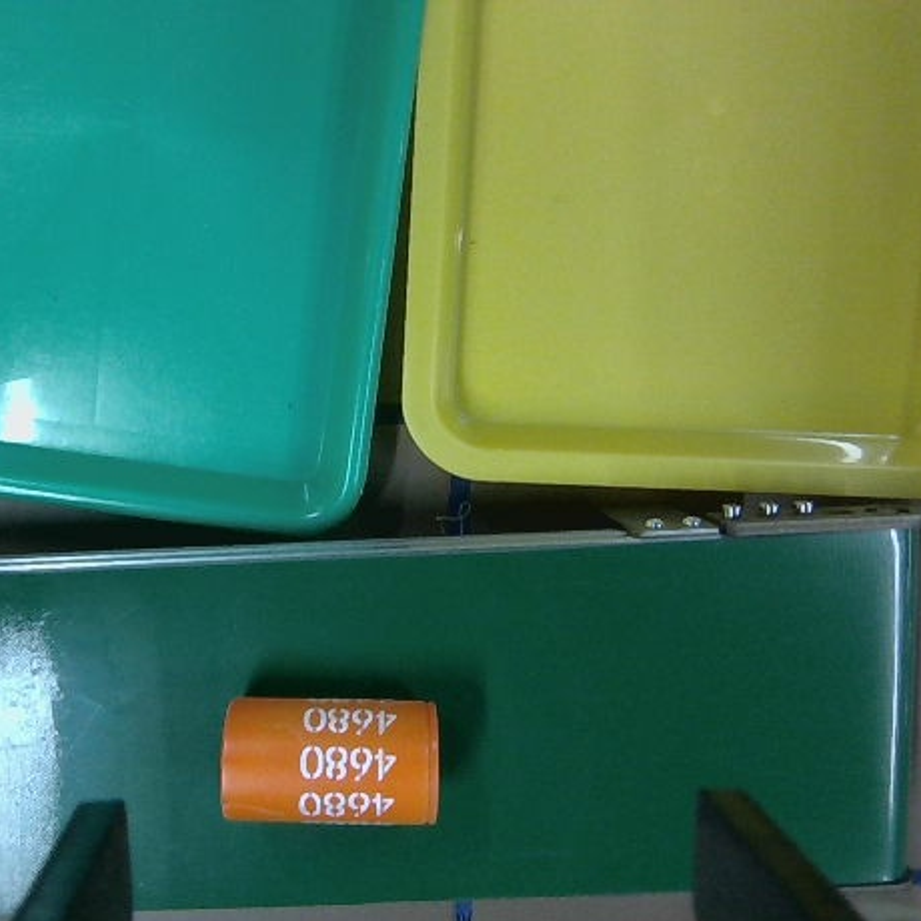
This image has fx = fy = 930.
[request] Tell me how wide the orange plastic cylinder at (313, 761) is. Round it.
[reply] 2 inches, roughly.
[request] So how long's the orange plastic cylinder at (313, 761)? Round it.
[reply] Roughly 3 inches.
